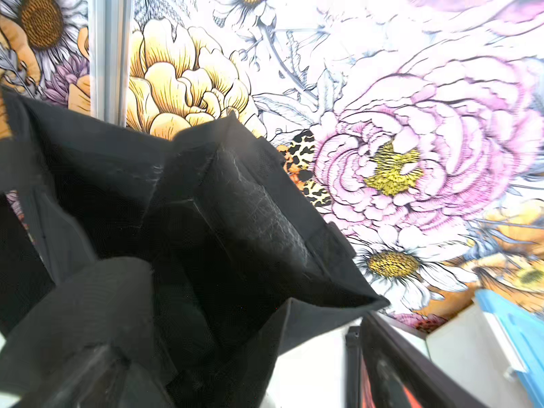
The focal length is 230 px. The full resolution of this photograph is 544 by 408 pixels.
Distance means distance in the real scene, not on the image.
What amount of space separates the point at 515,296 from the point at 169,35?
831mm

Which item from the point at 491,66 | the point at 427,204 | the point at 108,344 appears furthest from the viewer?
the point at 427,204

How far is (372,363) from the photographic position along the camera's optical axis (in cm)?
9.1

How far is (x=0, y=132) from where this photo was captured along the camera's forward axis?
0.723 ft

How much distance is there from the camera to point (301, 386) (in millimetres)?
401

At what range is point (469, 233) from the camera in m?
0.478

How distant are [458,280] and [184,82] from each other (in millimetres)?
677

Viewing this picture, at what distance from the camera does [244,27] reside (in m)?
0.305

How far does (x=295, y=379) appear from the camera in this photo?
0.403m

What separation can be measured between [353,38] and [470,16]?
13.0cm

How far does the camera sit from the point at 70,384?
58mm

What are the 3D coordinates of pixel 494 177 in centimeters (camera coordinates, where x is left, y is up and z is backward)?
(-36.0, 4.1, -40.9)

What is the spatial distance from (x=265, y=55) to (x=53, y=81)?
276 mm

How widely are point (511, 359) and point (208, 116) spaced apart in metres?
0.631

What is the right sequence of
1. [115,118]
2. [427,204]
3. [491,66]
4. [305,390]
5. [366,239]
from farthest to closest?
[366,239]
[427,204]
[305,390]
[115,118]
[491,66]

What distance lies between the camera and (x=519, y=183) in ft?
1.345

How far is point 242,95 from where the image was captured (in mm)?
360

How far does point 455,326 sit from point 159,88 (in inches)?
29.88

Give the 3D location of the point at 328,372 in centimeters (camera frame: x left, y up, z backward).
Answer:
(-10.1, -29.0, -44.2)

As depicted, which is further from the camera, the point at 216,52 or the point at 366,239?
the point at 366,239

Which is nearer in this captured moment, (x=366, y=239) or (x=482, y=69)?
(x=482, y=69)

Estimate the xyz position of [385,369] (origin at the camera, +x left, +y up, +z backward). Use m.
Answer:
(-0.038, -0.054, -0.085)

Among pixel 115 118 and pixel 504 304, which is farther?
pixel 504 304
